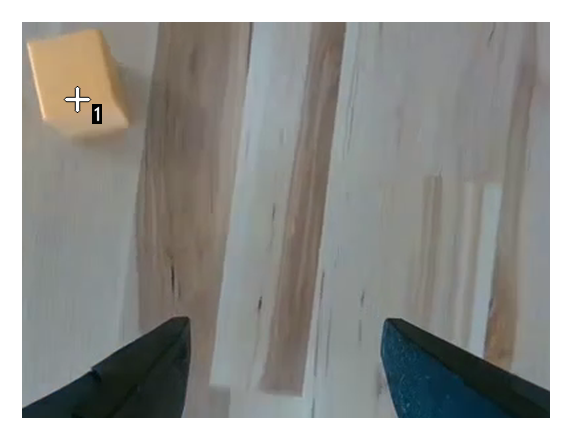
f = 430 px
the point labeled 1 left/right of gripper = left
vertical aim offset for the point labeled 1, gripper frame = up by 5.9 cm
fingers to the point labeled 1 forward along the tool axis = 8.1 cm
